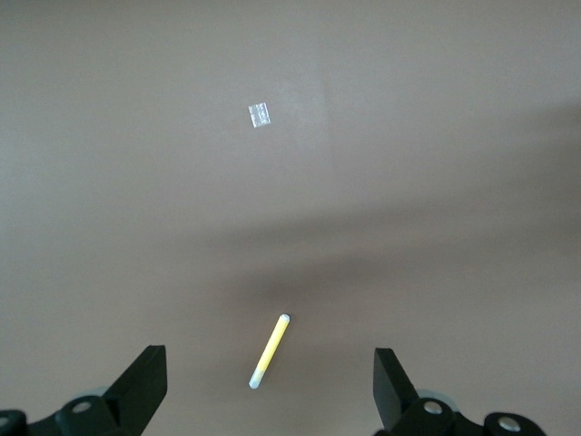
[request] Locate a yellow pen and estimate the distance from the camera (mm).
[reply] (270, 351), 540 mm
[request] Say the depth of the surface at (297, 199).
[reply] 506 mm
